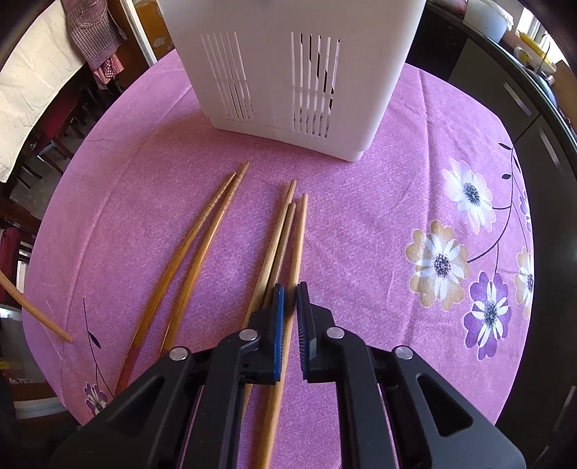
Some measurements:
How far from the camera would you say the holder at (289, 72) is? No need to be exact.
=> Roughly 10 cm.
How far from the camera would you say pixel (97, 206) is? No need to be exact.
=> Roughly 16 cm.
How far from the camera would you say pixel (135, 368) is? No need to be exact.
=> Roughly 11 cm.
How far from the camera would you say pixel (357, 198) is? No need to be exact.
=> Roughly 15 cm.
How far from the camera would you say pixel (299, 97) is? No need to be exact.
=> Roughly 11 cm.
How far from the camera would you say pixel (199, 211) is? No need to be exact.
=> Roughly 15 cm.
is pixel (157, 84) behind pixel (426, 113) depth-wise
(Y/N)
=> Y.
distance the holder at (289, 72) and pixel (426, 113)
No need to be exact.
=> Roughly 18 cm.
